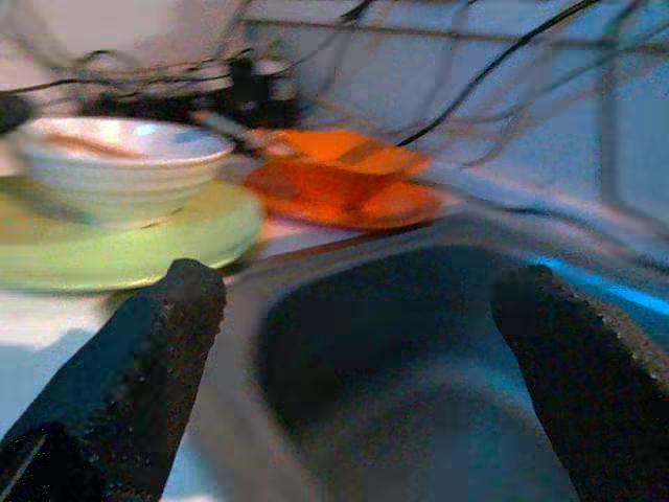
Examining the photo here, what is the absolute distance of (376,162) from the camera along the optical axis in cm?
51.2

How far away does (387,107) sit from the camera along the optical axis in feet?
2.074

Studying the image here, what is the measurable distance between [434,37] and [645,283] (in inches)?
14.90

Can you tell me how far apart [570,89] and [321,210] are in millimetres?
293

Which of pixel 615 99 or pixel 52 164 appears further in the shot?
pixel 615 99

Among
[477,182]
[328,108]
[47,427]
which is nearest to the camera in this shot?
[47,427]

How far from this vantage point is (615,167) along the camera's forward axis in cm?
43.1

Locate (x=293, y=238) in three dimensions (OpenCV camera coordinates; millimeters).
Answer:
(-35, -8, 371)

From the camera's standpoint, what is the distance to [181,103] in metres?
0.602

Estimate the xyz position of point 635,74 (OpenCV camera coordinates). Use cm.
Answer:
(28.8, -16.5, 39.7)

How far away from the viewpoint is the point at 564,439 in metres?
0.077

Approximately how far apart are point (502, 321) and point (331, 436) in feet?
1.067

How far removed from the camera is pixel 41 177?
0.283 m

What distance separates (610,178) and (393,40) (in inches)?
13.41

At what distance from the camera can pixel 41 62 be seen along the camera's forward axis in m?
0.674

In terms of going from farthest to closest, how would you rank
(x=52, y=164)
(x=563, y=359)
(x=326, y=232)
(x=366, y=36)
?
1. (x=366, y=36)
2. (x=326, y=232)
3. (x=52, y=164)
4. (x=563, y=359)

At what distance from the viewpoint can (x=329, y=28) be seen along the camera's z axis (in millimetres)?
689

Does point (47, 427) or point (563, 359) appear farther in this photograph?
point (563, 359)

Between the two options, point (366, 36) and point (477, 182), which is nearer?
point (477, 182)

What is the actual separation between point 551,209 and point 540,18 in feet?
0.677

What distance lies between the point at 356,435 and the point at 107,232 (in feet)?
0.912

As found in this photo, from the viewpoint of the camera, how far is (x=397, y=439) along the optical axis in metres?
0.403

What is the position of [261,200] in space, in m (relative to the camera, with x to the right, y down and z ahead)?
(-0.073, -0.049, 0.430)
